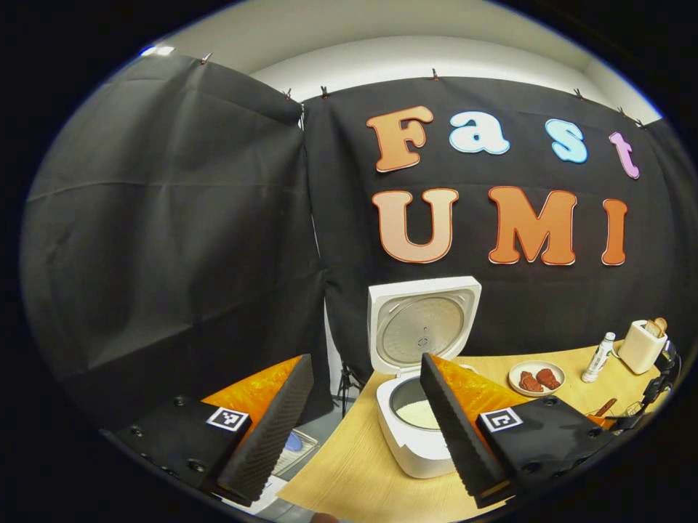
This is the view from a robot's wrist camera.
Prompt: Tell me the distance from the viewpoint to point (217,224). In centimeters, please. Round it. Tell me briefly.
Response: The depth of point (217,224) is 55 cm.

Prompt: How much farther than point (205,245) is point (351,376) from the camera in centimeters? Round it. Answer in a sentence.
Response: The depth gap between point (205,245) and the farther point (351,376) is 65 cm.

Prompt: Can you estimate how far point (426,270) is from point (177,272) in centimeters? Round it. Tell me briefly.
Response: The distance of point (177,272) from point (426,270) is about 78 cm.

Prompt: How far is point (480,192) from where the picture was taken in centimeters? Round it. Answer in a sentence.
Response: Relative to the camera, point (480,192) sits at a depth of 66 cm.

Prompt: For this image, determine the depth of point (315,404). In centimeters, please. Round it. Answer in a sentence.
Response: The distance between the camera and point (315,404) comes out to 102 cm.

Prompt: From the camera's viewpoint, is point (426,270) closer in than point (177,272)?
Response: No.

